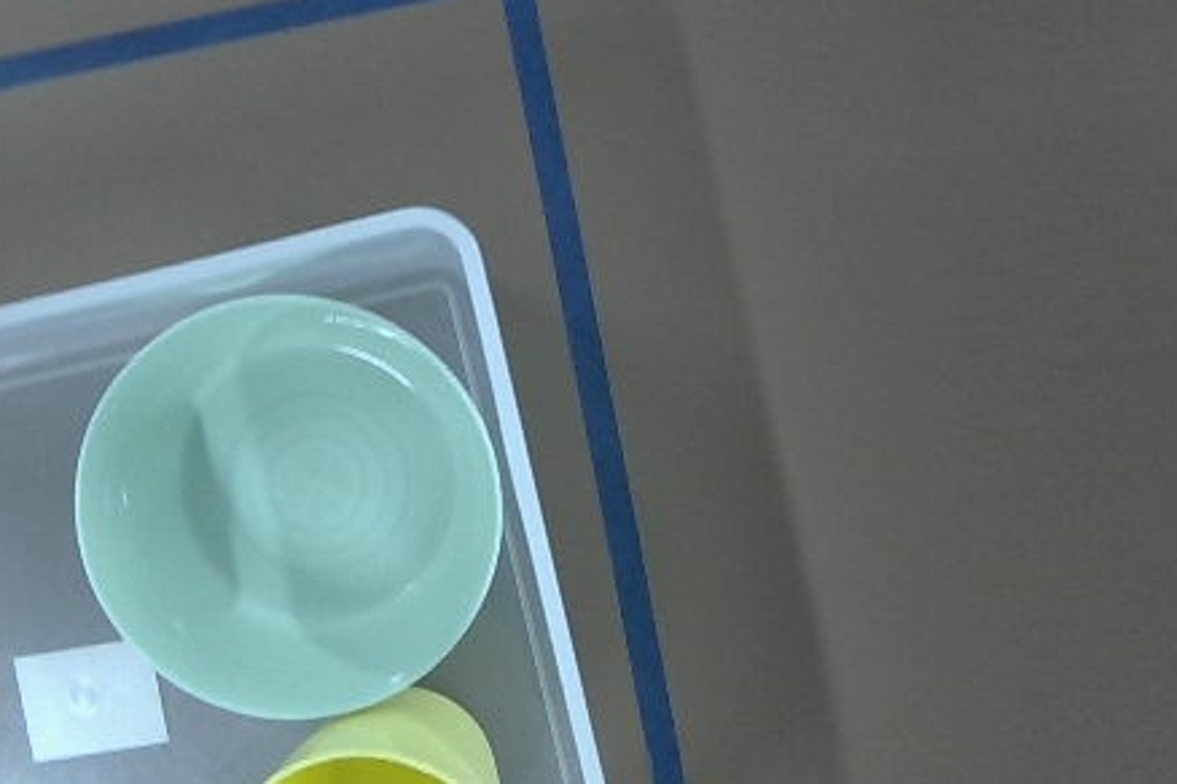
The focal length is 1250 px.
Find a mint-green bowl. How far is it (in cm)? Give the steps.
Pixel: (291, 511)
Edge pixels: (76, 507), (501, 507)
Span in the image = 501 − 76 = 425 px
Actual span ≈ 12.0 cm
Depth = focal length × actual span ÷ span in the image = 1250 × 12.0 ÷ 425 = 35.3 cm
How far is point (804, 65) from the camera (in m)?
0.374
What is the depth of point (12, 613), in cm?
39.7
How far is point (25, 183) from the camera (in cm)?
39.0
